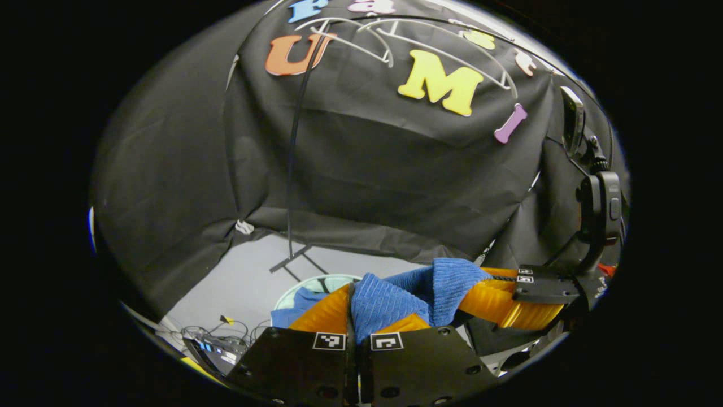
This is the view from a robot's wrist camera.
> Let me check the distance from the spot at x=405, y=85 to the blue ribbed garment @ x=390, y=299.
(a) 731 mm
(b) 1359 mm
(a) 731 mm
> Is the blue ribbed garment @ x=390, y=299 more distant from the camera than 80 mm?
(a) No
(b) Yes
(b) Yes
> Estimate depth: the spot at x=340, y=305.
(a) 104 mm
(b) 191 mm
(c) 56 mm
(a) 104 mm
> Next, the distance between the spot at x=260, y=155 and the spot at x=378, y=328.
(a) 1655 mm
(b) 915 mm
(b) 915 mm
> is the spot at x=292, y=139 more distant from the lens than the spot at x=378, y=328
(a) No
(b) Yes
(b) Yes
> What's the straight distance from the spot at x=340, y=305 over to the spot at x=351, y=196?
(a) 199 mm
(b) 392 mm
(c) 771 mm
(c) 771 mm
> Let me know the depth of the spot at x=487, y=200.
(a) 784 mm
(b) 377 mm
(a) 784 mm
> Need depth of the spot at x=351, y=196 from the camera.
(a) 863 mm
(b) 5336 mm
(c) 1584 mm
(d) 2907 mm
(a) 863 mm
